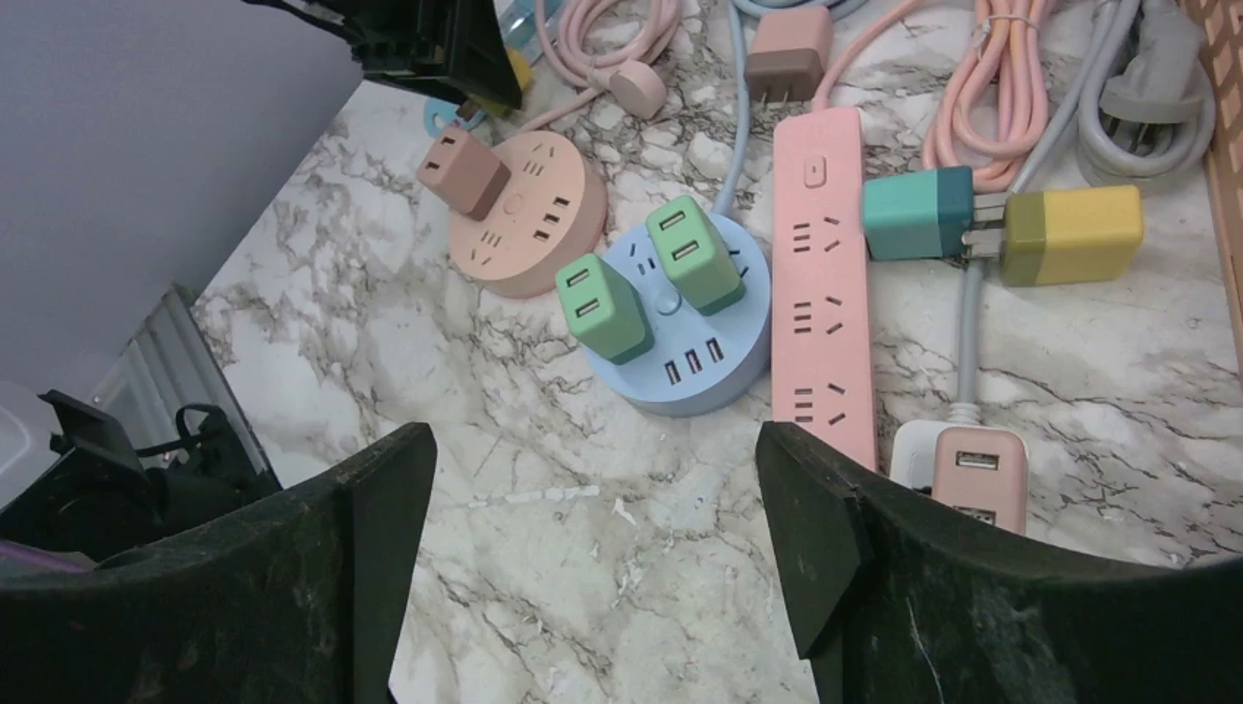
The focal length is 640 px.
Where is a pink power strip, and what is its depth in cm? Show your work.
Location: (821, 333)
Endpoints: (773, 293), (865, 288)
Size in the image = √((865 − 773)² + (293 − 288)²) = 92 px
True size ≈ 4.2 cm
Distance = focal length × true size ÷ size in the image = 640 × 4.2 ÷ 92 = 29.2 cm
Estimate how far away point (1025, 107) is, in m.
0.290
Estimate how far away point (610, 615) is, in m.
0.323
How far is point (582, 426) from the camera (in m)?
0.367
